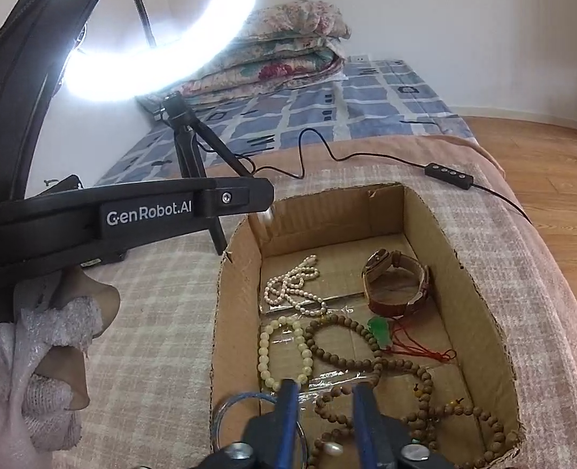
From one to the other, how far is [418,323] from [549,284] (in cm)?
15.9

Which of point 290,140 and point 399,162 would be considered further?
point 290,140

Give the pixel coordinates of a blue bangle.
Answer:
(232, 407)

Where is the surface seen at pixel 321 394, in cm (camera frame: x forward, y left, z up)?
(21.6, -2.3, -11.5)

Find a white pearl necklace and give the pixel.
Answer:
(291, 284)

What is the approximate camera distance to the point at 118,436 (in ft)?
0.746

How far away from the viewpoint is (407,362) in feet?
0.700

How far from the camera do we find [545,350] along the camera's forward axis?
0.632ft

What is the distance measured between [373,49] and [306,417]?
1.598 metres

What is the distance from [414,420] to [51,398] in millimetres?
204

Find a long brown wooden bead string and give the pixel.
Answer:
[371, 365]

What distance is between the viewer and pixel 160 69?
0.310 metres

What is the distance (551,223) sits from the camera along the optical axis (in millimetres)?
750

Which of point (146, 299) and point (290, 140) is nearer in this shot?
point (146, 299)

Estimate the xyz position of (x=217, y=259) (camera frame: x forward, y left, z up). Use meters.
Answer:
(0.389, 0.085, -0.028)

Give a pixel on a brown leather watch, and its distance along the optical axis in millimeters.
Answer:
(395, 284), 279 millimeters

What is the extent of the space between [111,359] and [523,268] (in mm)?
437

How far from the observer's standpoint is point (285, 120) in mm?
804

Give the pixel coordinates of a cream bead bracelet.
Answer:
(283, 354)

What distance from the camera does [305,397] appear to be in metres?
0.218

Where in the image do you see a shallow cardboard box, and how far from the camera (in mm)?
(474, 297), 190 mm

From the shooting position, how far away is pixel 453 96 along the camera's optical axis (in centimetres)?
142.0

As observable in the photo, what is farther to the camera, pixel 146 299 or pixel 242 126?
pixel 242 126
